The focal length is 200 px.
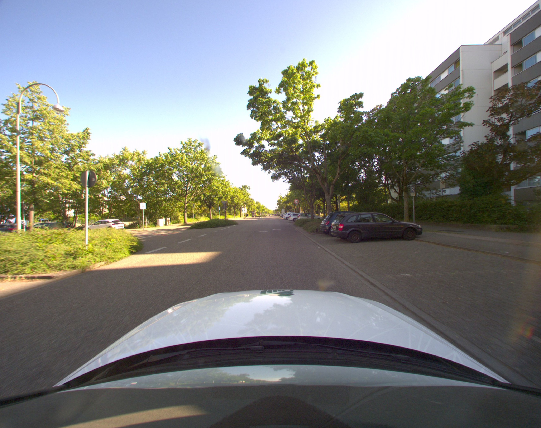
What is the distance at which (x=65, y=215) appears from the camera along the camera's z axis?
2642 centimetres

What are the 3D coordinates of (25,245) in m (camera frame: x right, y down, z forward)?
(-7.45, 0.97, 6.06)

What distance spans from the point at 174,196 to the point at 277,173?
54.2ft

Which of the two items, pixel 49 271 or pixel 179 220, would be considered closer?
pixel 49 271

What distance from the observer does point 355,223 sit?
29.7ft

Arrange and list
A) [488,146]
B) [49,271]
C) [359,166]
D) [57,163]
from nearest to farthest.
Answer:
[49,271], [488,146], [57,163], [359,166]

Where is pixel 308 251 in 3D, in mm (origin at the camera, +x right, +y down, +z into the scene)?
(1342, 1525, 8030)

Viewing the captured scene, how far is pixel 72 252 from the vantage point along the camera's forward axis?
20.7 feet

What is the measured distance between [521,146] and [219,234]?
780 inches

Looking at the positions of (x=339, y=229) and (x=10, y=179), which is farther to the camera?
(x=10, y=179)

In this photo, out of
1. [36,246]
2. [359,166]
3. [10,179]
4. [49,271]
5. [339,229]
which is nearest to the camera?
[49,271]

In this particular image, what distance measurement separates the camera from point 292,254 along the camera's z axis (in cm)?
744

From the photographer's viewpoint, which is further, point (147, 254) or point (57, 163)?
point (57, 163)

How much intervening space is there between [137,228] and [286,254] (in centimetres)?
2510

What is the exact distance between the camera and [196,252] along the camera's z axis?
8.34 m

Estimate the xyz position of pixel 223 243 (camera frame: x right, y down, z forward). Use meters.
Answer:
(-2.63, 1.57, 10.47)

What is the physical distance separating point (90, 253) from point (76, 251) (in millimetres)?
392

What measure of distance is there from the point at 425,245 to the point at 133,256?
1148 centimetres

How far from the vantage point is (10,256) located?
5485 mm

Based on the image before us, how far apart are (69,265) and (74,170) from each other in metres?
15.4

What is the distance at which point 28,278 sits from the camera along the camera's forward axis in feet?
16.5

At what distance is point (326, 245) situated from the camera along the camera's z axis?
9155 mm

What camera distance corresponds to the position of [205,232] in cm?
1770
